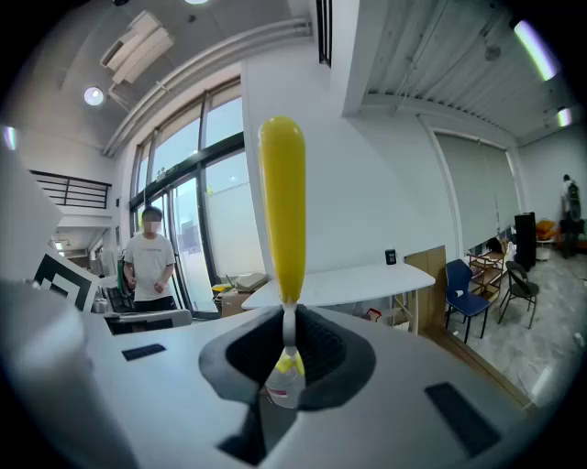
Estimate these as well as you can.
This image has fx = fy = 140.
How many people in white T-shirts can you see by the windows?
There is one person in a white T-shirt by the windows.
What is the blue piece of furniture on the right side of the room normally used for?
It is a chair, normally used for sitting on.
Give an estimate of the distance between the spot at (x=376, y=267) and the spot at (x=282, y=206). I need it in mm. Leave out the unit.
1166
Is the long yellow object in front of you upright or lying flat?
Upright.
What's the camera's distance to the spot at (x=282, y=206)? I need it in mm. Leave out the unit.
81
